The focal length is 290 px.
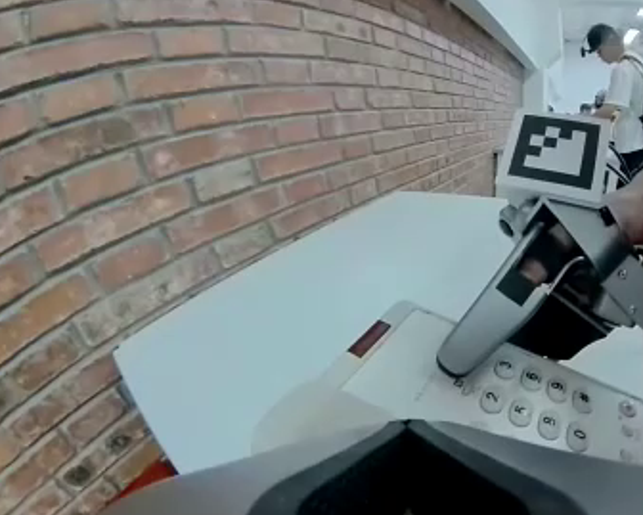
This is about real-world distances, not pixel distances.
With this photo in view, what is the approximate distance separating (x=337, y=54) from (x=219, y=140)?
36.4 cm

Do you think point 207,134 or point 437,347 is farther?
point 207,134

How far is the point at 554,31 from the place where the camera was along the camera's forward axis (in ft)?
5.760

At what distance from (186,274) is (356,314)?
0.965ft

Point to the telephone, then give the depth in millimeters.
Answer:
(416, 370), 163 millimeters

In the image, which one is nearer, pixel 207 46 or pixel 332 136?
pixel 207 46

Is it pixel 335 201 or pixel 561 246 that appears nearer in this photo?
pixel 561 246

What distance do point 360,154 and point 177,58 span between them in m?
0.464

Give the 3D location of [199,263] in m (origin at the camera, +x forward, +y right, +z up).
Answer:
(0.491, -0.204, -0.008)

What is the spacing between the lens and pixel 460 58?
105.4 cm

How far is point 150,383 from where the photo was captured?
1.040 feet

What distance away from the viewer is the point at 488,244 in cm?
44.6

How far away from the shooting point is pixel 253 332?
369 millimetres

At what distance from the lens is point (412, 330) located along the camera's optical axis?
7.37 inches

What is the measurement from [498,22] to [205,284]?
1572 mm

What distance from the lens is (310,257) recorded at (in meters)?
0.535

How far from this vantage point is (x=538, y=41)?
1653 millimetres

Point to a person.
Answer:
(620,81)

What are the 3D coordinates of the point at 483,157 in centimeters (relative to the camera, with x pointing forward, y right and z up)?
(143.6, 89.0, 59.2)
